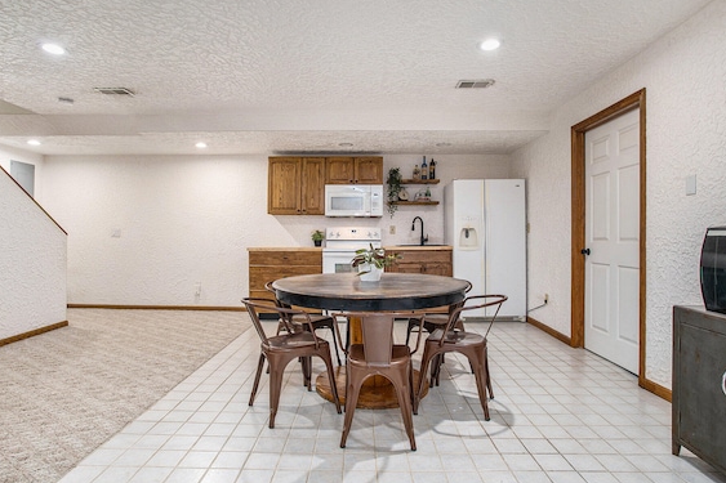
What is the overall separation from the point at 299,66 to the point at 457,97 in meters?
1.61

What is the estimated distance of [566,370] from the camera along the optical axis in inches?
125

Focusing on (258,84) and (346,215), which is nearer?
(258,84)

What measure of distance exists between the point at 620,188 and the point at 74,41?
4.30 m

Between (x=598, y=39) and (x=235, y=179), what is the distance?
472 centimetres

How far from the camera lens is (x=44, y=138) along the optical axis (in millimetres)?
4860

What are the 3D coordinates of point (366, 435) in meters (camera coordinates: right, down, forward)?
(0.02, 1.05, 2.13)

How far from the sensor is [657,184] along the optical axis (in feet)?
8.94

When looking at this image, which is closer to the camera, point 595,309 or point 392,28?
point 392,28

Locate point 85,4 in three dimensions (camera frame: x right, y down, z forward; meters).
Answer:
(-1.64, -1.40, 2.35)

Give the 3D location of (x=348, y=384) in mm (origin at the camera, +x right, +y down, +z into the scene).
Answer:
(-75, 754, 2074)

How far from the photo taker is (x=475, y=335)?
2520mm

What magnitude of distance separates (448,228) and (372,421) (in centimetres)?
356

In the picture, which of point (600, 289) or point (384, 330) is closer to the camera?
point (384, 330)

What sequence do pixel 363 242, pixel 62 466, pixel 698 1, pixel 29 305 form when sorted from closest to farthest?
1. pixel 62 466
2. pixel 698 1
3. pixel 29 305
4. pixel 363 242

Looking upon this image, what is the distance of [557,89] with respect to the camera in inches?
145

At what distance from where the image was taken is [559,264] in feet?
13.6

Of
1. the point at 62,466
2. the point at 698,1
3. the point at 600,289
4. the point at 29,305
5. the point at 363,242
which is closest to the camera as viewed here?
the point at 62,466

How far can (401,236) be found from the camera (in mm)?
5767

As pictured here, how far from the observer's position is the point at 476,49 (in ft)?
9.46

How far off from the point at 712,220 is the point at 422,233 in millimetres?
3560

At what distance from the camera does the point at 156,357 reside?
140 inches

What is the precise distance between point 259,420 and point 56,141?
190 inches
